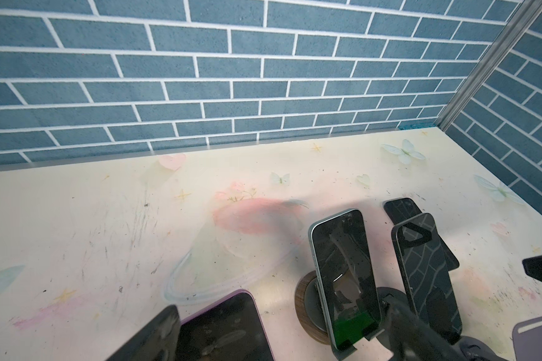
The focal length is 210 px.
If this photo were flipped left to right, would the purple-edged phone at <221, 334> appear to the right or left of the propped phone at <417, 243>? right
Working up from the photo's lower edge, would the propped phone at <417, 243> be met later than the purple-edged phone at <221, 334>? yes
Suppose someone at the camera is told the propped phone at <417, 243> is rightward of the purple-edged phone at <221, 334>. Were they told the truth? yes
